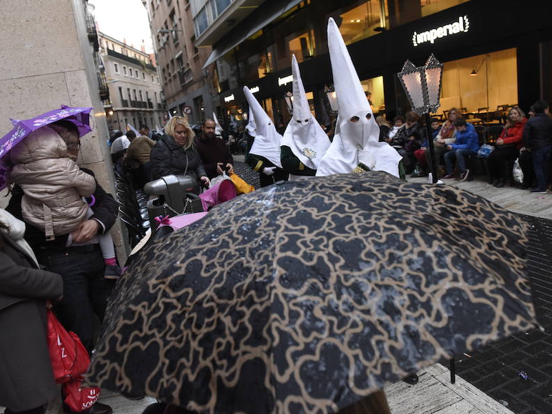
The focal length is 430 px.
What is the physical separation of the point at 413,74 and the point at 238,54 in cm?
2258

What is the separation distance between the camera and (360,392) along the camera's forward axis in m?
0.99

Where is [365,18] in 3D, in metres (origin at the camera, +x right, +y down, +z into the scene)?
(3.19, -6.70, 15.42)

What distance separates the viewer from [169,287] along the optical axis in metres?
1.27

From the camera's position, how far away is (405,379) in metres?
3.07

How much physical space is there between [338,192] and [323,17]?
59.1 feet

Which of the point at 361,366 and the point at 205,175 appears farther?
the point at 205,175

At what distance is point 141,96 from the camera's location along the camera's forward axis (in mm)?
72812

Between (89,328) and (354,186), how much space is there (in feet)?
7.73

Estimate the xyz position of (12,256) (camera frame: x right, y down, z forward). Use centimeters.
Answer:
(-144, 27, 234)

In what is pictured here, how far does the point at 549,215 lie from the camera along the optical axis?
22.8ft

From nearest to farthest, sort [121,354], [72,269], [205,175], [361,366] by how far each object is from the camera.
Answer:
[361,366] < [121,354] < [72,269] < [205,175]

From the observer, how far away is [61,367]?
2.58 meters

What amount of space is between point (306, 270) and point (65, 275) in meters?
2.30

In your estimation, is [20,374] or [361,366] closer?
[361,366]

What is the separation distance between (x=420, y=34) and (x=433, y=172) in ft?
29.9

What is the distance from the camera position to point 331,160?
4291 mm

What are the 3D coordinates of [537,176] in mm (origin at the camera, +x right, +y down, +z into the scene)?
(5063, -588, 8454)

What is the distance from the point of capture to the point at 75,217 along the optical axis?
9.25 feet

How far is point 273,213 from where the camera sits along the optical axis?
52.8 inches

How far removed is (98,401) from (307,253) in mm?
2824

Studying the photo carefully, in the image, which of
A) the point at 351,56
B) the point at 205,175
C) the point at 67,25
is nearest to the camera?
the point at 67,25
